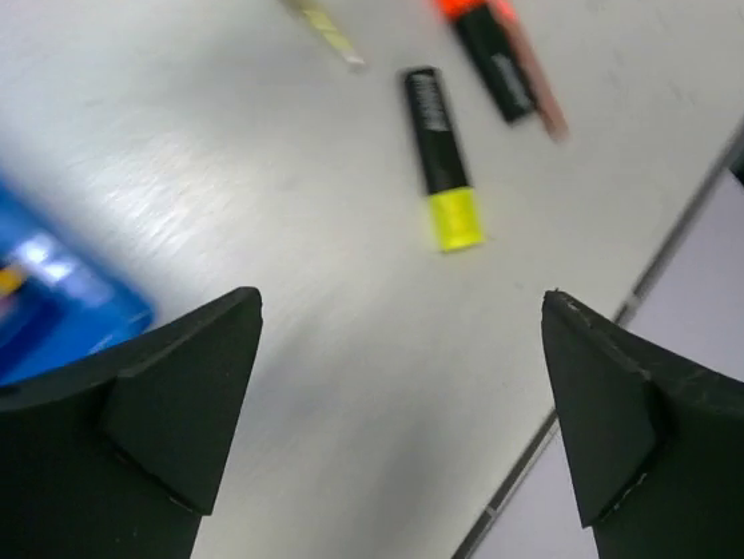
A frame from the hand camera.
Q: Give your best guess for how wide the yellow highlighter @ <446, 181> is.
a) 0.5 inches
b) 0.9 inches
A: b
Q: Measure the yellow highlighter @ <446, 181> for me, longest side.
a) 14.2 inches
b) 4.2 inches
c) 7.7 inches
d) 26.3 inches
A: b
